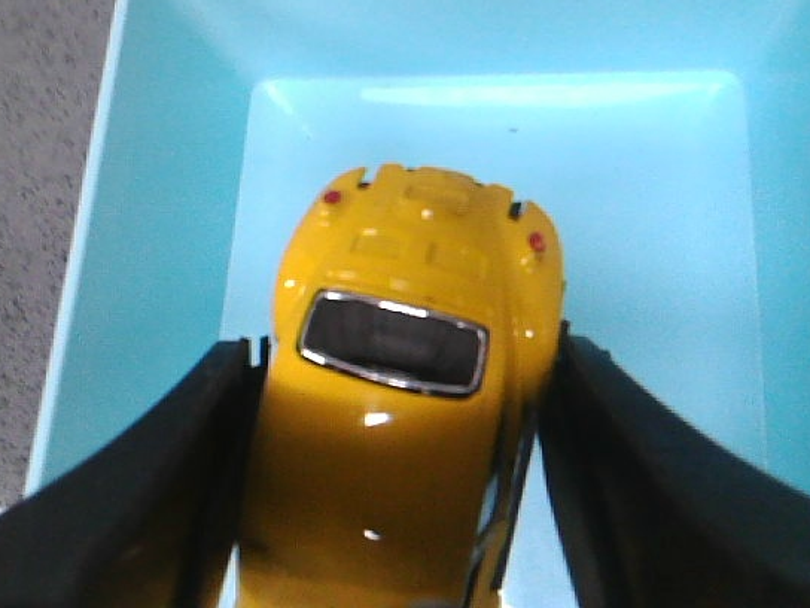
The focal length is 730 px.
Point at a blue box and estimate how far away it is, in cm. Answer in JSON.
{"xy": [173, 87], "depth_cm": 28.2}
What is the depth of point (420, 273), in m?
0.103
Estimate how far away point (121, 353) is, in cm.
25.0
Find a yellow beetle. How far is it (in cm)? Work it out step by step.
Pixel: (398, 474)
Edge pixels: (265, 376), (529, 418)
Size in pixels = √((529 − 265)² + (418 − 376)²) = 267 px
Real size ≈ 3.9 cm
Depth = focal length × real size / size in pixels = 730 × 3.9 / 267 = 10.7 cm
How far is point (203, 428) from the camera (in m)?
0.090
